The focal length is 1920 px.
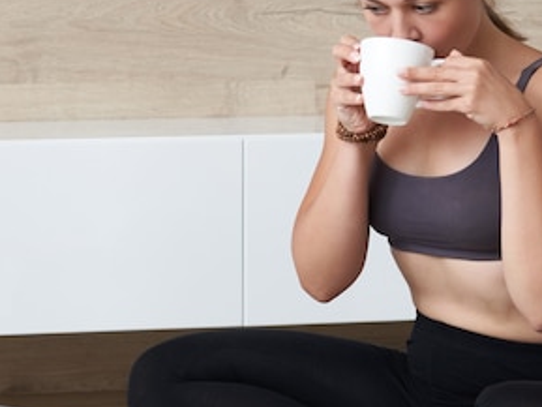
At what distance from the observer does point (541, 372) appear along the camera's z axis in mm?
2396

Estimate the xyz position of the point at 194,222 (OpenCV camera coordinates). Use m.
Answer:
(-0.14, 0.03, 3.48)

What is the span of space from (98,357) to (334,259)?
4.64 ft

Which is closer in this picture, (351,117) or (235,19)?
(351,117)

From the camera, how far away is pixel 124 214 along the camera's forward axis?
345 cm

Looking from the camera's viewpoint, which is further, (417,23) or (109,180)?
(109,180)

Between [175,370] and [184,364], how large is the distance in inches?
0.6

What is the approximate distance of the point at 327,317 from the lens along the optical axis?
3.55 meters

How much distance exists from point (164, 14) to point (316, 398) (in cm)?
133

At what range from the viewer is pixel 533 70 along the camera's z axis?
93.9 inches

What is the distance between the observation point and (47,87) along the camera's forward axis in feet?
12.3

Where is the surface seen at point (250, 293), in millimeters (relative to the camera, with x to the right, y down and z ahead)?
(-38, 165, 3515)

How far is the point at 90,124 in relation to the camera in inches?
145

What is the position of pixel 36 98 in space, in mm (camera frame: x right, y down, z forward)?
(-457, -205, 3743)

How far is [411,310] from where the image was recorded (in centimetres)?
359

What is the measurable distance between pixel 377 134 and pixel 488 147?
0.14 metres

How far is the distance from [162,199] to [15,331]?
0.35 metres

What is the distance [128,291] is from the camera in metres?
3.46

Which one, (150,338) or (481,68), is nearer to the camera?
(481,68)

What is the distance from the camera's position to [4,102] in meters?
3.73

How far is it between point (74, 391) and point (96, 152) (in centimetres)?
61
